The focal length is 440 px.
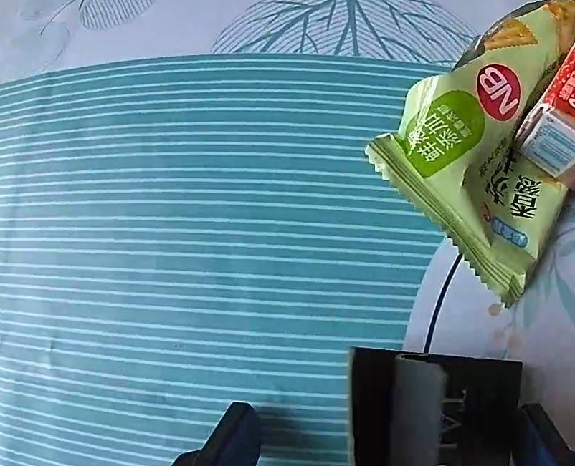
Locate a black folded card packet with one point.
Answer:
(439, 452)

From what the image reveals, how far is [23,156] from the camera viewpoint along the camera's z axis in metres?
0.149

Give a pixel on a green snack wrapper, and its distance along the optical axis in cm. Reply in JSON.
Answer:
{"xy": [475, 151], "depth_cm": 11.4}

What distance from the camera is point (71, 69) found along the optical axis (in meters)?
0.157

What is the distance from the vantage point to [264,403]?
0.119 metres

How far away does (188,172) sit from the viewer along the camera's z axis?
0.139 meters

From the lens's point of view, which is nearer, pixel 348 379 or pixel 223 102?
pixel 348 379

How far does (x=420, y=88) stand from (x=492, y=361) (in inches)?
3.13

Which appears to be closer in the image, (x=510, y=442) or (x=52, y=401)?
(x=510, y=442)

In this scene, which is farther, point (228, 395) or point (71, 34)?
point (71, 34)

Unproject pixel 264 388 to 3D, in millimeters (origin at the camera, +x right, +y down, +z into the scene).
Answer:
(-7, 44, 120)

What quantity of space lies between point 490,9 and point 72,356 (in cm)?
19.6

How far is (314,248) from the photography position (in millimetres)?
129

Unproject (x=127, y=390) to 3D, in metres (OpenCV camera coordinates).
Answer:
(-0.051, 0.046, 0.124)

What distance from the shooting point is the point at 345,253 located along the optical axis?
128 millimetres

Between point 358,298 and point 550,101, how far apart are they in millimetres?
76

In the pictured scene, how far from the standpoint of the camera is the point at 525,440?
0.091 m

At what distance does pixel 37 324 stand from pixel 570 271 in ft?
0.584

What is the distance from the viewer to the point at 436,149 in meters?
0.115
